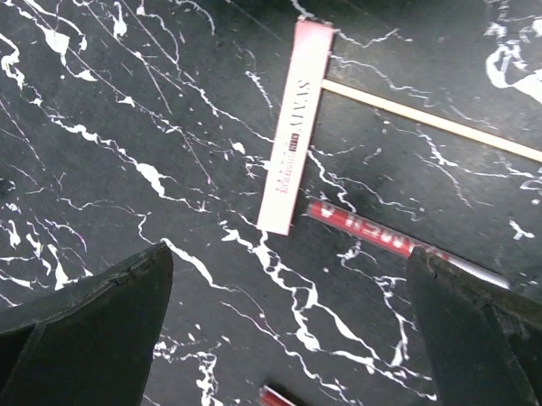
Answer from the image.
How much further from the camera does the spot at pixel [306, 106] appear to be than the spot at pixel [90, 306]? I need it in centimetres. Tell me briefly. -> Around 13.7 centimeters, I think.
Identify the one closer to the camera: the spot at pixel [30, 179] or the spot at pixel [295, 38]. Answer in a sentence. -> The spot at pixel [295, 38] is closer.
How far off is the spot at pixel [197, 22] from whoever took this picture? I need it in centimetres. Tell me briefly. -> Somewhere near 24.6 centimeters.
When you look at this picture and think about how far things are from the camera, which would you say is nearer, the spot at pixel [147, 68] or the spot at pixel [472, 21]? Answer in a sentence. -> The spot at pixel [472, 21] is nearer the lens.
